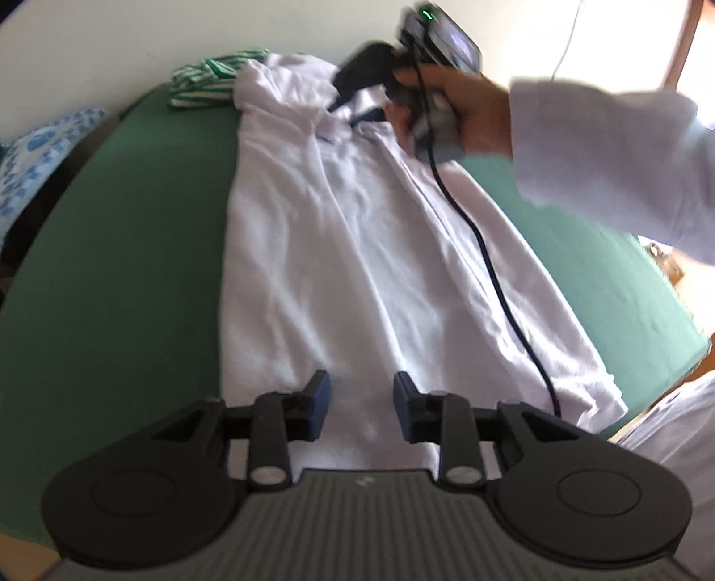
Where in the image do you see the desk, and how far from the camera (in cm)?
(111, 250), 21.3 cm

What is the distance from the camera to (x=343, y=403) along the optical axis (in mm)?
159

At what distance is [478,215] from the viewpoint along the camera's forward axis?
1.020 ft

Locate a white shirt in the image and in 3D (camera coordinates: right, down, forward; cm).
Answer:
(338,250), at (-1.8, -3.4, 23.2)

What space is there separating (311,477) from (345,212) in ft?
0.797

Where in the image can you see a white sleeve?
[603, 161]

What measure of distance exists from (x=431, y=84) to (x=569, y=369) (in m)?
0.264

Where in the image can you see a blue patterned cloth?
(40, 151)

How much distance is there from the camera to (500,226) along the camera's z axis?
0.299 meters

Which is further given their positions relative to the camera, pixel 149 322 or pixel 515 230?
pixel 515 230

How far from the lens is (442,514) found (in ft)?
0.166

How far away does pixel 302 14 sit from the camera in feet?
1.708

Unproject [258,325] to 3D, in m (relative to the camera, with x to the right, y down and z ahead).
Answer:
(-0.059, 0.014, 0.182)

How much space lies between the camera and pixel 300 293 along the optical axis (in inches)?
8.00

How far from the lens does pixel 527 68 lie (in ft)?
2.363

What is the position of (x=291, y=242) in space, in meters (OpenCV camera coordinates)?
(-0.053, -0.041, 0.235)

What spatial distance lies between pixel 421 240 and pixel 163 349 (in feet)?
0.687

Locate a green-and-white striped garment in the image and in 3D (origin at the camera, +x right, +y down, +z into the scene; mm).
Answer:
[203,80], at (-259, -352, 409)

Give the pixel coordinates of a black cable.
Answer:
(490, 269)

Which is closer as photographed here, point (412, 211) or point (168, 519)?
point (168, 519)

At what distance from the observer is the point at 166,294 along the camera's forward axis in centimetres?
19.8

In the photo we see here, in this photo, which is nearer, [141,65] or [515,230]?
[515,230]

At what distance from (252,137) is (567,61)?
3.324 ft
